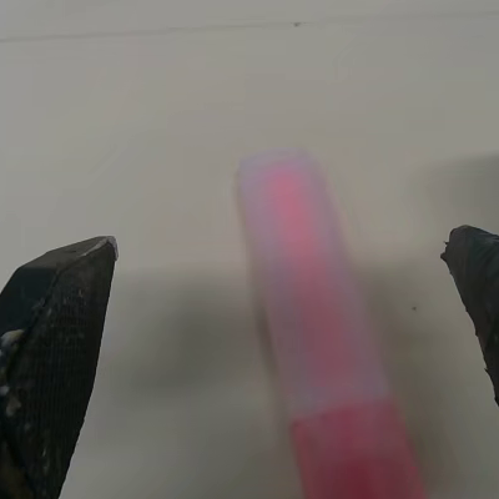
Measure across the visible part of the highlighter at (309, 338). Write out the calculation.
Physical size ≈ 2.6 cm
Endpoints: (272, 348), (368, 325)
Size in pixels = √((368 − 272)² + (348 − 325)²) = 99 px
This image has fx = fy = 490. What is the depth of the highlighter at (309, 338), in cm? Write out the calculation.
Distance = focal length × physical size / size in pixels = 490 × 2.6 / 99 = 12.9 cm
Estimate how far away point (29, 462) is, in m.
0.06
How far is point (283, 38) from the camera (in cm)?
20.2
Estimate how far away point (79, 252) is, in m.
0.09
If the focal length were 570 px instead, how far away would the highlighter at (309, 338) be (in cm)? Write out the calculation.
Distance = focal length × physical size / size in pixels = 570 × 2.6 / 99 = 15.0 cm
